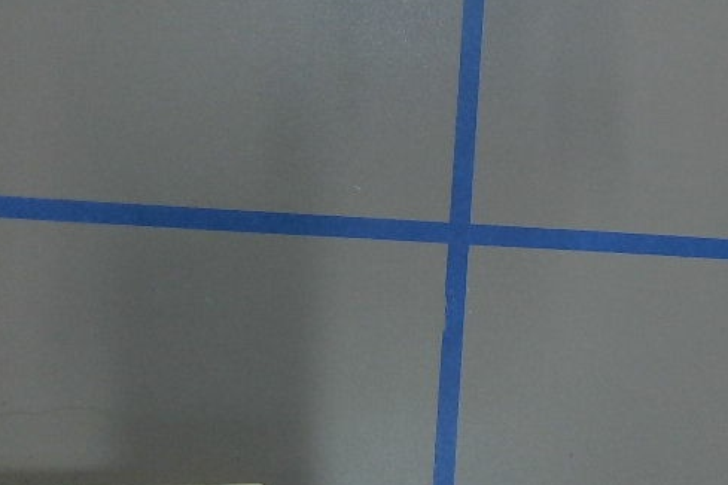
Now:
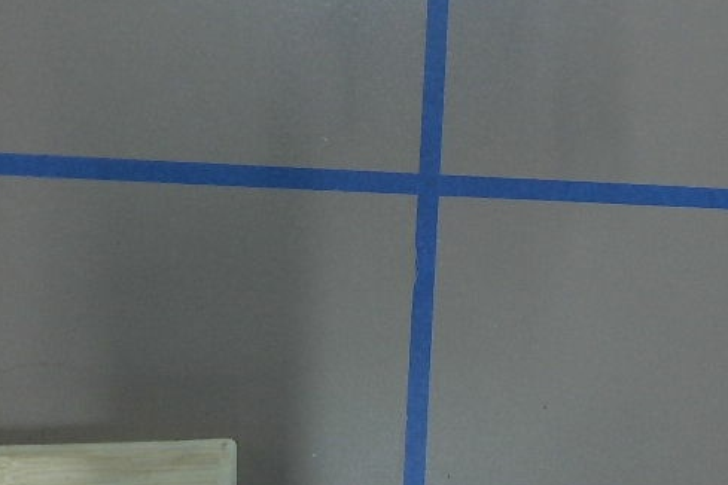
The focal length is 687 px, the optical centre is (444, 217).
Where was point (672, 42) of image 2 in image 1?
[698, 95]
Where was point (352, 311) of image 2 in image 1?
[381, 358]
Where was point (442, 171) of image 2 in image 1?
[473, 220]
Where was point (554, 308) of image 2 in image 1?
[581, 357]
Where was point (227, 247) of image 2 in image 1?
[259, 293]
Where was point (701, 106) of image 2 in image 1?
[727, 158]
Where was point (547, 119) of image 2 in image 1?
[575, 170]
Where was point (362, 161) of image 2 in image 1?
[393, 209]
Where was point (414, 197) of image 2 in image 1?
[444, 245]
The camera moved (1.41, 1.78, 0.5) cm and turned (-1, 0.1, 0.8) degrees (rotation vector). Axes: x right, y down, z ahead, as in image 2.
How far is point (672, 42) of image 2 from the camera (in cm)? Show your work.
Match in image 1: (698, 95)
Lens distortion: small
With the camera's turn undone = (698, 95) rotated by (1, -0.1, -0.8) degrees = (696, 79)
Disparity in y = 79 − 42 = 37 px
Pixels from centre = 79 − 217 = -138 px
Depth = (focal length × move down − pixels from centre × move ahead) ÷ disparity = (687 × 1.78 − (-138) × 0.5) ÷ 37 = (1222.86 − (-69)) ÷ 37 = 1291.86 ÷ 37 = 34.9 cm
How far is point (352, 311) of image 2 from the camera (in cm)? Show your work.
Match in image 1: (381, 358)
Lens distortion: small
With the camera's turn undone = (381, 358) rotated by (1, -0.1, -0.8) degrees = (382, 346)
Disparity in y = 346 − 311 = 35 px
Pixels from centre = 346 − 217 = 129 px
Depth = (focal length × move down − pixels from centre × move ahead) ÷ disparity = (687 × 1.78 − 129 × 0.5) ÷ 35 = (1222.86 − 64.5) ÷ 35 = 1158.36 ÷ 35 = 33.1 cm
